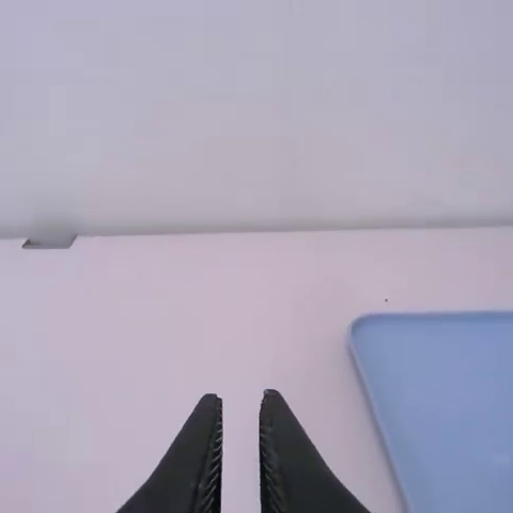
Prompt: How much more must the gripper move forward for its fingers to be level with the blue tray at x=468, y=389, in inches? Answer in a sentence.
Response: The approach-axis offset between the TCP and the blue tray at x=468, y=389 is 7.4 inches.

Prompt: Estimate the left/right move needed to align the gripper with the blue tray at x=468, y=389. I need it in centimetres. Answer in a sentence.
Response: The lateral offset of the blue tray at x=468, y=389 from the gripper fingertips is 18.4 centimetres to the right.

